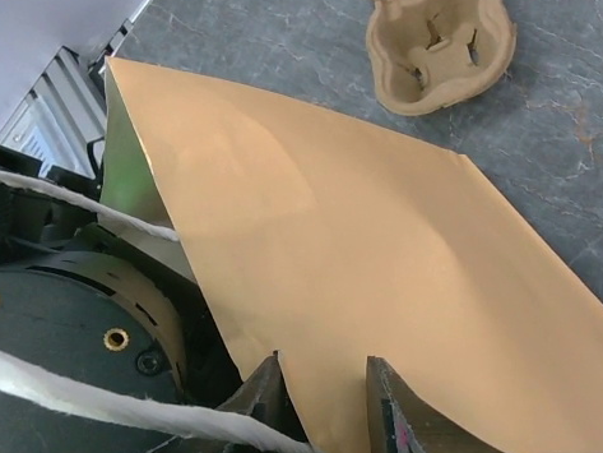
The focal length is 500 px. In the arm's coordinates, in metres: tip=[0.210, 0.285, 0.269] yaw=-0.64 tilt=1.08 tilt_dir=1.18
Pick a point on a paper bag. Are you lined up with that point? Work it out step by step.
Paper bag: pixel (344, 240)
Going straight down, the gripper lands at: (337, 368)
Gap right in the picture ≈ -0.006 m
Gap up in the picture ≈ 0.047 m
Picture right, in the arm's axes = (cos(yaw), sin(yaw)) = (cos(-0.64), sin(-0.64)) = (0.802, -0.597)
Picture up, in the arm's axes = (-sin(yaw), cos(yaw)) = (0.597, 0.802)
Move = gap right · picture right + gap up · picture up = -0.006 · (0.802, -0.597) + 0.047 · (0.597, 0.802) = (0.023, 0.041) m
New position = tip + move = (0.210, 0.285) + (0.023, 0.041) = (0.233, 0.326) m
Length of the move = √(0.023² + 0.041²) = 0.047 m
Lined up (within 0.02 m)? 0.047 ≥ 0.02, so no
